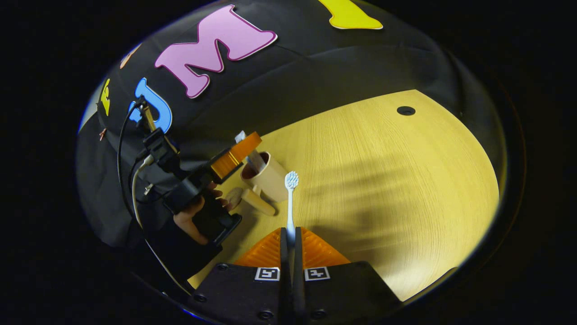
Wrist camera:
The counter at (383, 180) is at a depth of 20.8cm.
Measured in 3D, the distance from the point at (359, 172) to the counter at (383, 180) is 5.2cm.
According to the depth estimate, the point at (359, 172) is 24.7cm from the camera.
